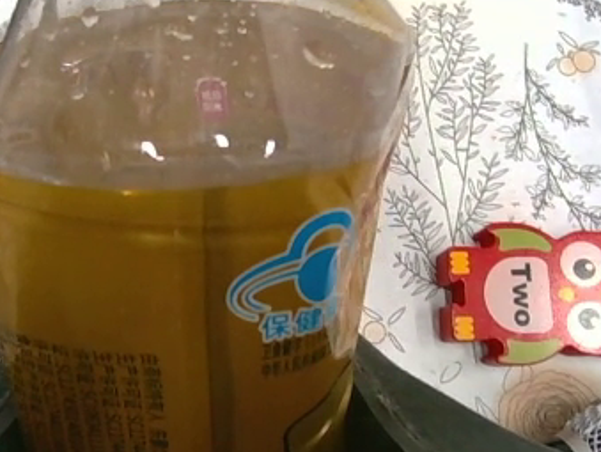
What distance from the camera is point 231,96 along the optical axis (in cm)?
6.9

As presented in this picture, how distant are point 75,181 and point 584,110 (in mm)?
289

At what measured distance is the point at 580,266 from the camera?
0.919 ft

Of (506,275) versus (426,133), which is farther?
(426,133)

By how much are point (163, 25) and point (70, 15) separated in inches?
0.47

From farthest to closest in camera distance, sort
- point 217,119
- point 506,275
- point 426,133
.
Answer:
point 426,133 → point 506,275 → point 217,119

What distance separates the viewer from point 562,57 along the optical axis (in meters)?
0.318

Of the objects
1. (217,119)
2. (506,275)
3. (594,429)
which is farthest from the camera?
(506,275)

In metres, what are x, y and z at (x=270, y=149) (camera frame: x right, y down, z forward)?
(-0.003, -0.007, 0.067)

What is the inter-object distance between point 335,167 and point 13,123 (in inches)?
1.32

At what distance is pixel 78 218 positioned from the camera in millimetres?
66

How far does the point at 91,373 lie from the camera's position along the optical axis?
0.250 ft

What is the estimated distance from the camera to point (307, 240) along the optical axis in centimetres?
7.1

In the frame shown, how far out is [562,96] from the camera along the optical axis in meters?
0.314

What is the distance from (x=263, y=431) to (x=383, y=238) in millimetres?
217

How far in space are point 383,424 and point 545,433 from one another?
0.735 ft

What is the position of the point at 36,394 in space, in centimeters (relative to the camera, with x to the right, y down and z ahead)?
(-3.2, 2.1, 8.2)

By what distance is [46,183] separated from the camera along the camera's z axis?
0.215ft

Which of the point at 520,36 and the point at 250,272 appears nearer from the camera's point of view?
the point at 250,272

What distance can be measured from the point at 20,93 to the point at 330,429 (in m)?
0.053

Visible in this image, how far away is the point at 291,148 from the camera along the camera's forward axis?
0.068 metres

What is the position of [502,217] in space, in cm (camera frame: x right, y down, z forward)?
(8.2, -0.4, 30.1)

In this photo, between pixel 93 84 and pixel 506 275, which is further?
pixel 506 275
